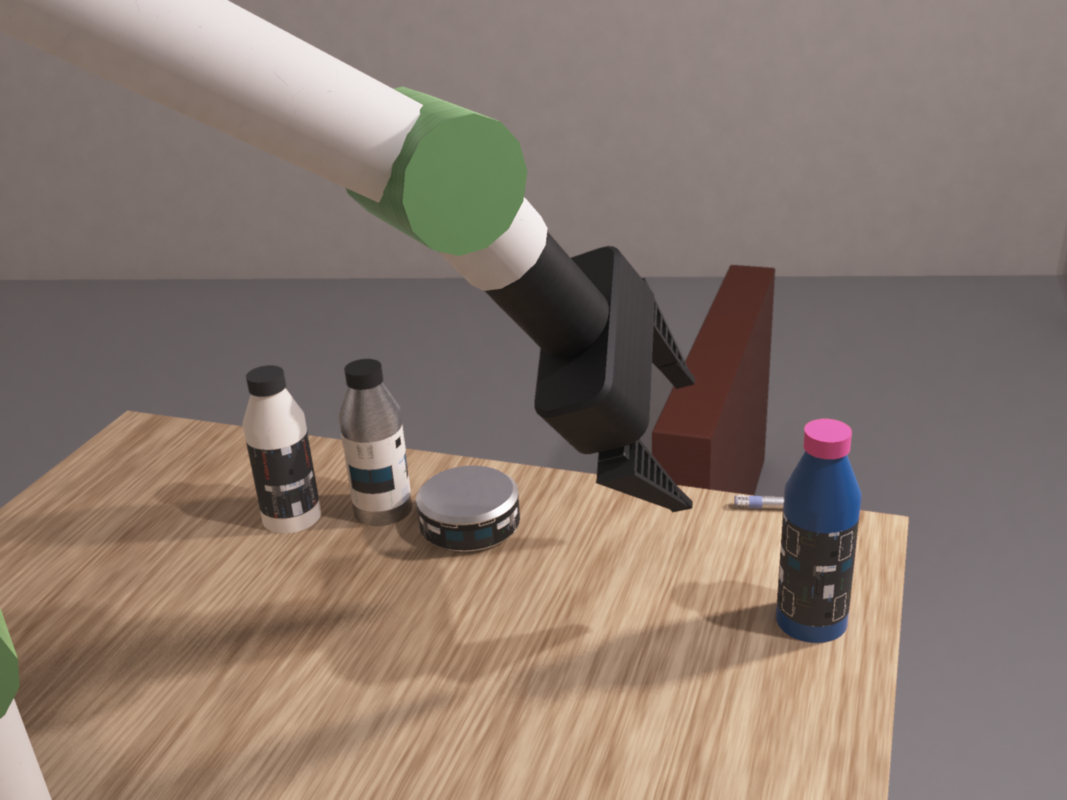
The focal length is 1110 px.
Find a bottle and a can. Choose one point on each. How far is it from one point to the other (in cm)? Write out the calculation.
Bottle: pixel (819, 537), depth ≈ 74.2 cm
Can: pixel (468, 508), depth ≈ 89.4 cm
Gap in the image plane ≈ 24.4 cm
Depth gap = 89.4 − 74.2 = 15.2 cm
Distance = √(gap in the image plane² + depth gap²) = √(24.4² + 15.2²) = 28.7 cm
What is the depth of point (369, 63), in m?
3.538
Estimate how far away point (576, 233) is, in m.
3.735
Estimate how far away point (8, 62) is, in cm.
367.3
